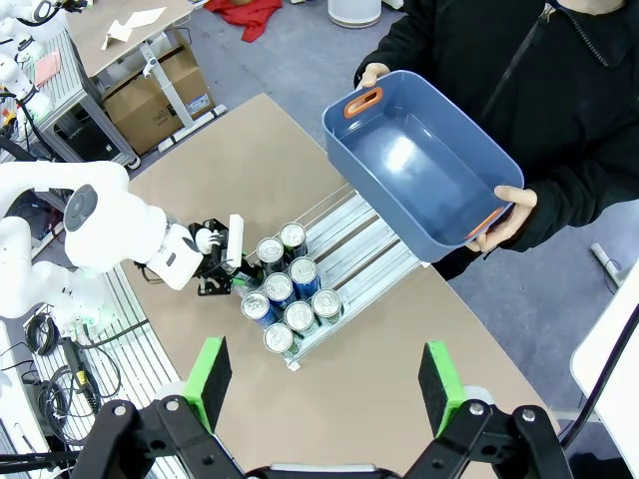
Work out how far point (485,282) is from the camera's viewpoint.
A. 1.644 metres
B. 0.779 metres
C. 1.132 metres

A

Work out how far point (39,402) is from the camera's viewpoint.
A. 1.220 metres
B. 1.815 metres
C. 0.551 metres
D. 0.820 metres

D

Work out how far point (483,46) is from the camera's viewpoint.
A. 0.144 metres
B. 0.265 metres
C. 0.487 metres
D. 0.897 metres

C

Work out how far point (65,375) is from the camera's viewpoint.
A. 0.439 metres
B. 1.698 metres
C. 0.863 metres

C

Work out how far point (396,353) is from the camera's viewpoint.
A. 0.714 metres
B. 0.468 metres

A

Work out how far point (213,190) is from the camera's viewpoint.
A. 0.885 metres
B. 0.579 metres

A

